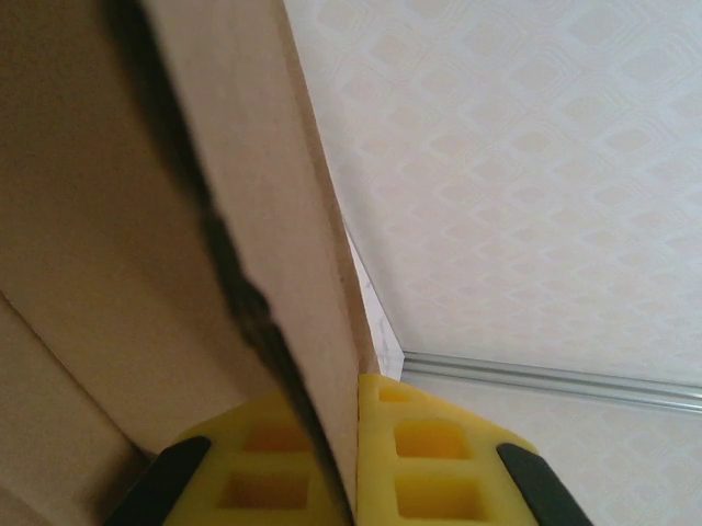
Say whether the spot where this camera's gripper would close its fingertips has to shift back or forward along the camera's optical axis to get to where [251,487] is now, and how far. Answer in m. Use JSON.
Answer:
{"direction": "back", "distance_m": 0.036}

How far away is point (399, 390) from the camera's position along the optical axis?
0.081 metres

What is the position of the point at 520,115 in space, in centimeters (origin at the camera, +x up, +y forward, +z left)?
(11.8, 34.5, -13.8)

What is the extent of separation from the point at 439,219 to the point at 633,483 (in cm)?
51.0

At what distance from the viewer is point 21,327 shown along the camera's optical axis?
162 millimetres

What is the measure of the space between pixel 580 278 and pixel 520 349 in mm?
228

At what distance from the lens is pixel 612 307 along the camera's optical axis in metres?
0.527

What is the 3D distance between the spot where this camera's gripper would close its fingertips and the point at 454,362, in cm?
73.1

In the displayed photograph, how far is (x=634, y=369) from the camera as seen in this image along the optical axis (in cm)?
64.9

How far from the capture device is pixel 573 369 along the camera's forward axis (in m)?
0.706

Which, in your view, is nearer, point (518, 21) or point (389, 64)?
point (518, 21)

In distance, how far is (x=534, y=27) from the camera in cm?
28.8

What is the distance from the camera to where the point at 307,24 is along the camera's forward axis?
0.335 m

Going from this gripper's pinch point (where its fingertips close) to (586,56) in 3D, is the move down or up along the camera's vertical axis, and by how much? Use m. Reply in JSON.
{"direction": "up", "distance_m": 0.171}

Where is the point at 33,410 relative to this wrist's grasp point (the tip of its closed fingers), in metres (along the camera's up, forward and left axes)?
(-0.029, 0.072, 0.126)

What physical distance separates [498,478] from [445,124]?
1.173 ft

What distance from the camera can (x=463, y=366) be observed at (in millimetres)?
777

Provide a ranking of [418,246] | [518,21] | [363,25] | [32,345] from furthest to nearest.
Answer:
[418,246] → [363,25] → [518,21] → [32,345]

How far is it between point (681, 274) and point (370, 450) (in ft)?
1.688

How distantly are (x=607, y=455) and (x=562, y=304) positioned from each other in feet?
0.955

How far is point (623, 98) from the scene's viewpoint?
0.310 meters

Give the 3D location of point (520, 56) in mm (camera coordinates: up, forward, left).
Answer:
(148, 307, -123)

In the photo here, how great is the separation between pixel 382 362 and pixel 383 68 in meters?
0.425

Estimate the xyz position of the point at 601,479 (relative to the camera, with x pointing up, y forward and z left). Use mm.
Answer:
(-328, 638, -379)

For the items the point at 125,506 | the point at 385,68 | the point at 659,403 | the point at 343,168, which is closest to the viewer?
the point at 125,506

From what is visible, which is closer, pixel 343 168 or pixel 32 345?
pixel 32 345

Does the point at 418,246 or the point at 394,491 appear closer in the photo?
the point at 394,491
